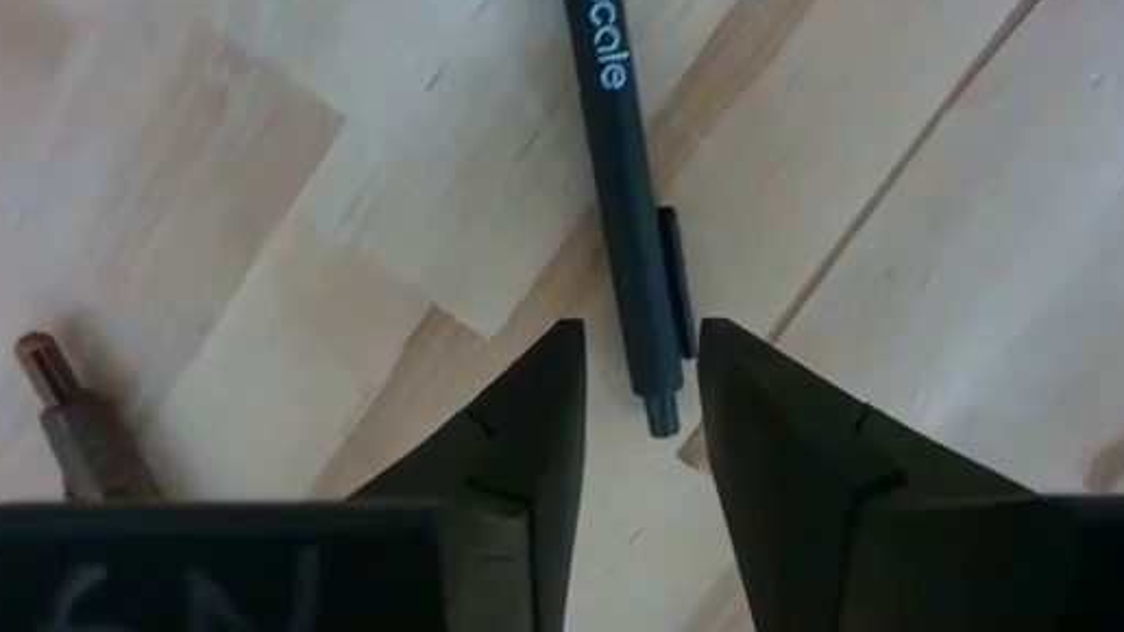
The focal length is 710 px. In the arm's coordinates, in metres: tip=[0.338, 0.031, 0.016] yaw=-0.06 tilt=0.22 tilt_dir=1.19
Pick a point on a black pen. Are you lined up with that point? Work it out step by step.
Black pen: at (617, 107)
Going straight down, the gripper lands at: (643, 326)
Error right in the image ≈ -0.004 m
Error up in the image ≈ 0.039 m
Image right, in the arm's axes = (cos(yaw), sin(yaw)) = (cos(-0.06), sin(-0.06)) = (0.998, -0.060)
Image up, in the arm's axes = (-sin(yaw), cos(yaw)) = (0.060, 0.998)
Move = error right × image right + error up × image up = -0.004 × (0.998, -0.060) + 0.039 × (0.060, 0.998) = (-0.002, 0.039) m
Goal = tip + move = (0.338, 0.031) + (-0.002, 0.039) = (0.336, 0.070) m
Distance to move = √((-0.002)² + 0.039²) = 0.039 m
Lined up (within 0.02 m)? 0.039 ≥ 0.02, so no
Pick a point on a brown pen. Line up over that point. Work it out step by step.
Brown pen: at (77, 426)
Going straight down, the gripper lands at: (643, 326)
Error right in the image ≈ -0.097 m
Error up in the image ≈ -0.015 m
Image right, in the arm's axes = (cos(yaw), sin(yaw)) = (cos(-0.06), sin(-0.06)) = (0.998, -0.060)
Image up, in the arm's axes = (-sin(yaw), cos(yaw)) = (0.060, 0.998)
Move = error right × image right + error up × image up = -0.097 × (0.998, -0.060) + (-0.015) × (0.060, 0.998) = (-0.098, -0.009) m
Goal = tip + move = (0.338, 0.031) + (-0.098, -0.009) = (0.240, 0.022) m
Distance to move = √((-0.098)² + (-0.009)²) = 0.098 m
Lined up already (within 0.02 m)? 0.098 ≥ 0.02, so no
